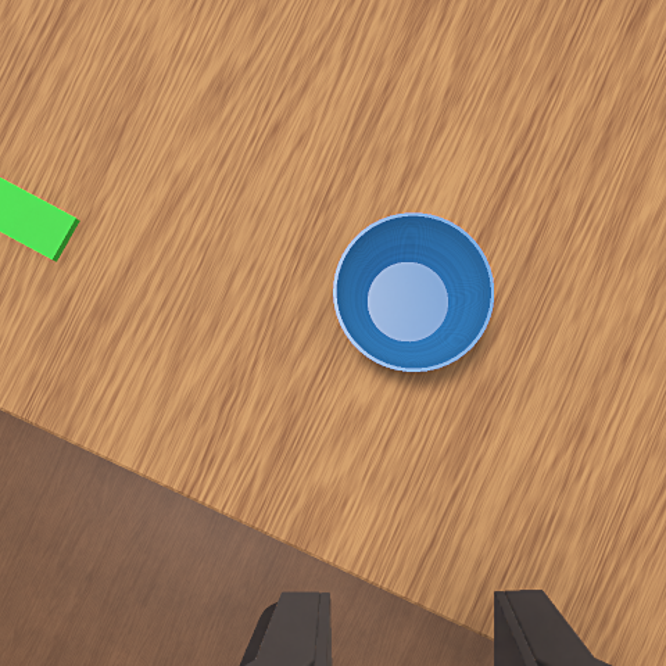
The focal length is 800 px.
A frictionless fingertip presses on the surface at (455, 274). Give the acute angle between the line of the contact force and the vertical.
64°

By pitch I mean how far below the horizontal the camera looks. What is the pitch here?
84°

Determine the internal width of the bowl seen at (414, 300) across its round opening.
0.086 m

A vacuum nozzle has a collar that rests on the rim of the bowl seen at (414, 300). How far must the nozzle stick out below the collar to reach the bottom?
0.042 m

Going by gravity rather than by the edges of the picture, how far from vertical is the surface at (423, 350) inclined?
25°

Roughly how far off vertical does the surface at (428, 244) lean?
25°

